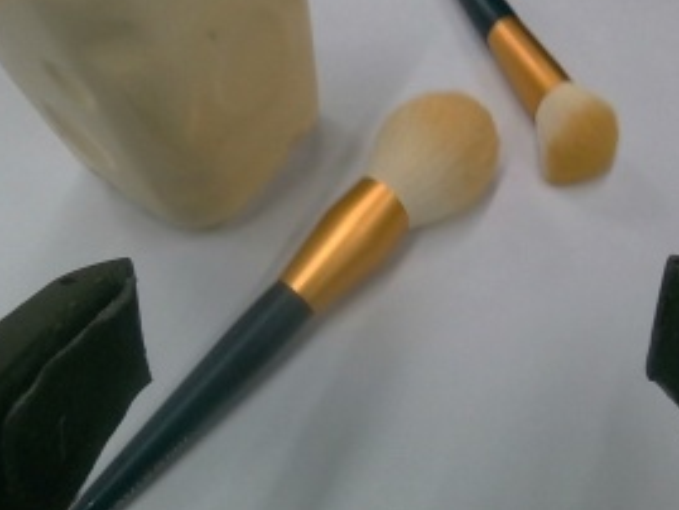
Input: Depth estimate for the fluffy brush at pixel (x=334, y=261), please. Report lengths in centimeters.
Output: Roughly 17.8 cm
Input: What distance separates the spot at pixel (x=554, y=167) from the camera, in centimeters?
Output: Roughly 20.4 cm
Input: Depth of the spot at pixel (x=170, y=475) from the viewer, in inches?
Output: Roughly 6.7 in
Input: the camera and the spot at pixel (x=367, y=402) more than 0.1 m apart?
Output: Yep
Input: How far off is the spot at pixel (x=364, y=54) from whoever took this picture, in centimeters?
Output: Roughly 24.8 cm
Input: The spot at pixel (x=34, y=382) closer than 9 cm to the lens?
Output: Yep
